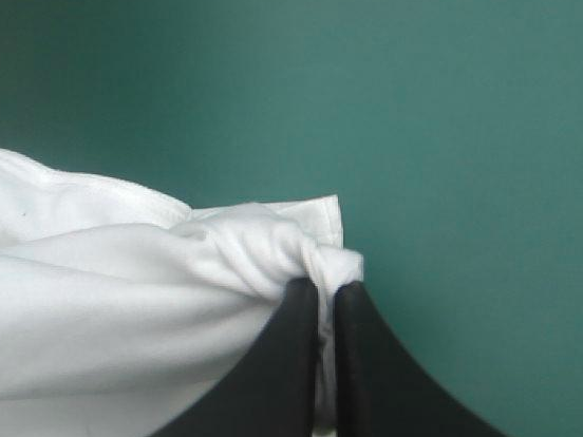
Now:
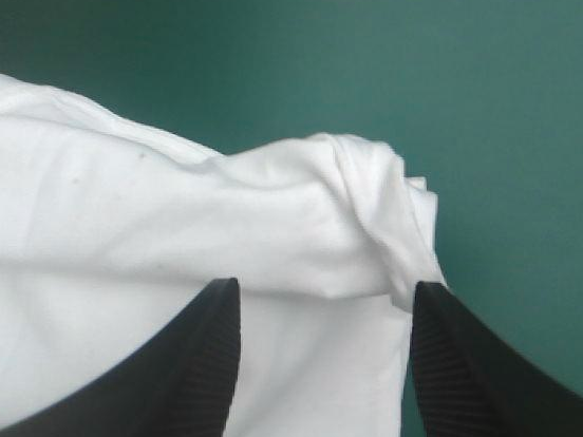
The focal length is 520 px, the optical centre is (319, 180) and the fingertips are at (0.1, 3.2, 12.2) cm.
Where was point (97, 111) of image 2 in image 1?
[31, 162]
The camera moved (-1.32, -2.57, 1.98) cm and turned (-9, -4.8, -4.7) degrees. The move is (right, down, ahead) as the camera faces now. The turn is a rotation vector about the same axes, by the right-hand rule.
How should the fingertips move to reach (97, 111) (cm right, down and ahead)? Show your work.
Match in image 1: (31, 162)
Lens distortion: small
Without the rotation = (31, 162) rotated by (9, 4.8, 4.7) degrees = (86, 60)
Disparity in y = 60 - 111 = -51 px
Pixels from centre = 60 - 180 = -120 px
Depth = (focal length × move down - pixels from centre × move ahead) / disparity = (520 × (-2.57) - (-120) × 1.98) / (-51) = (-1336.4 - (-237.6)) / (-51) = -1098.8 / (-51) = 21.5 cm
Right of the camera = (x - centre x) × depth / focal length = (97 - 319) × 21.5 / 520 = -9.2 cm
Down from the camera = (y - centre y) × depth / focal length = (111 - 180) × 21.5 / 520 = -2.9 cm
From the fingertips = (right, down, depth) - fingertips = (-9.2, -2.9, 21.5) - (0.1, 3.2, 12.2) = (-9.3, -6.1, 9.3) cm
If I closed now, would that point be between the fingertips? no
